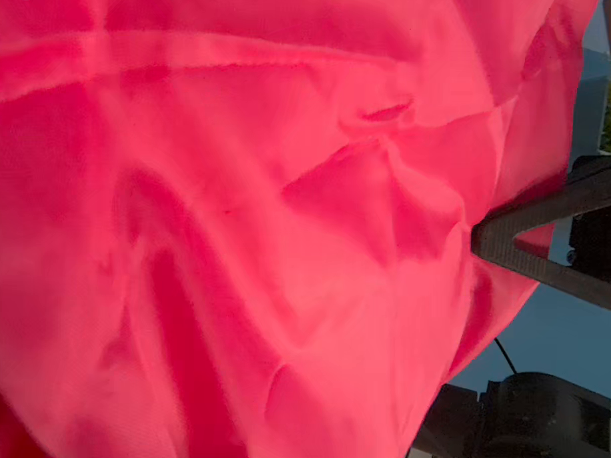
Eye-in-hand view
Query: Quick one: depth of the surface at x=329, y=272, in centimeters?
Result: 10.9
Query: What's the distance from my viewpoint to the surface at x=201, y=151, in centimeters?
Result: 7.5
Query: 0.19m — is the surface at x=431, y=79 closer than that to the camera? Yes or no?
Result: Yes
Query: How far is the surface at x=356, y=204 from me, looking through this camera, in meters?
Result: 0.111
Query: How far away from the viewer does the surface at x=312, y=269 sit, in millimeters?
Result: 105
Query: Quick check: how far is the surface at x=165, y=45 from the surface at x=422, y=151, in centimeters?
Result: 9.6
